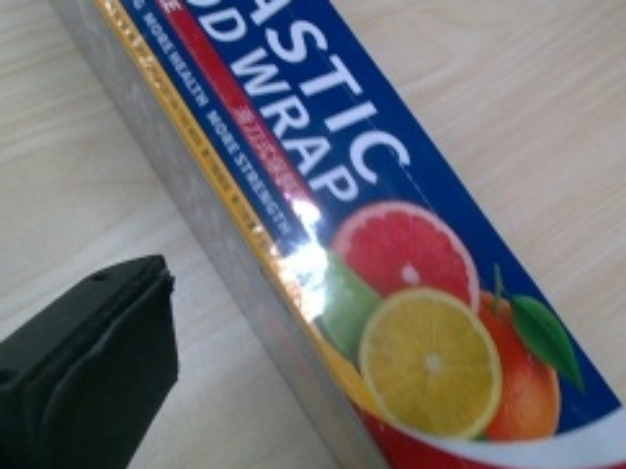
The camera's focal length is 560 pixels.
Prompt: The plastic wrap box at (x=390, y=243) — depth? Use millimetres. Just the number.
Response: 119

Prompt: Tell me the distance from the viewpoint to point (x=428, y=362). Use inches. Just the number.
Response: 4.4

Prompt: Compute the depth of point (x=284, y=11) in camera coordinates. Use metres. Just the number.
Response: 0.135

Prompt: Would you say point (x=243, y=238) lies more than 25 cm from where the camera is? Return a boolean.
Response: False

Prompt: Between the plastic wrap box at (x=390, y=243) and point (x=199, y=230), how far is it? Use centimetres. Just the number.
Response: 6.2

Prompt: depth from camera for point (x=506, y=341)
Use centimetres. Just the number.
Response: 11.7

